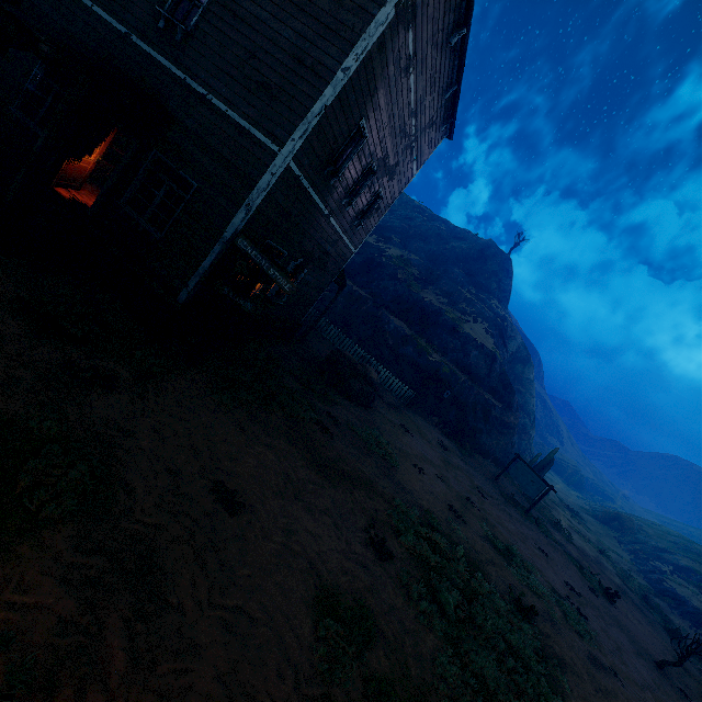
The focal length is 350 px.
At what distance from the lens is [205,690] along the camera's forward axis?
11.1 feet

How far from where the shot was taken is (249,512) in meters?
5.67

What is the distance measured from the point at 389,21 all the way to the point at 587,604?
19.6 m

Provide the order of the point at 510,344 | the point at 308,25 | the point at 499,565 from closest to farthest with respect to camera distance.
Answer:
the point at 308,25, the point at 499,565, the point at 510,344

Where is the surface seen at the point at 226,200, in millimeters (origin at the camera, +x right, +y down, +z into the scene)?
(-2749, -3330, 7750)

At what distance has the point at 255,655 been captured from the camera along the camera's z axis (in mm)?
3932

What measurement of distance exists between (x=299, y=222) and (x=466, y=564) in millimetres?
10237

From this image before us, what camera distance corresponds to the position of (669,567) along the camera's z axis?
33.4 m

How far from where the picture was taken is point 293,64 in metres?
7.38

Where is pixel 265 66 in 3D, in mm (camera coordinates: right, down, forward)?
(-1818, -6088, 7508)

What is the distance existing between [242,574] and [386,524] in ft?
14.4

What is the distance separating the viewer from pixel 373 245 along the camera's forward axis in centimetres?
3700

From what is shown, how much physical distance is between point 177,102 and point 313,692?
1085cm

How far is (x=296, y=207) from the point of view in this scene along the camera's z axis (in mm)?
9141

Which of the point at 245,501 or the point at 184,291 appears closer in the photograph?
the point at 245,501

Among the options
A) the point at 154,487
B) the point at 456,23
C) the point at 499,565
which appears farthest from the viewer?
the point at 499,565

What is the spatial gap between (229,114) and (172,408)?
637 cm

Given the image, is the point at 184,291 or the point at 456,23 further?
the point at 456,23

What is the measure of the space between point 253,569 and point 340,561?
1940mm

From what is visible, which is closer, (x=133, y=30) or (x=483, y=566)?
(x=133, y=30)

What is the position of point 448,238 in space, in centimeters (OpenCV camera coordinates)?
(1386, -1606, 5012)

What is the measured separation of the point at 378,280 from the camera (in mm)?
32344

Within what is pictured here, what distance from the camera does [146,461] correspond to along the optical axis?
16.9ft
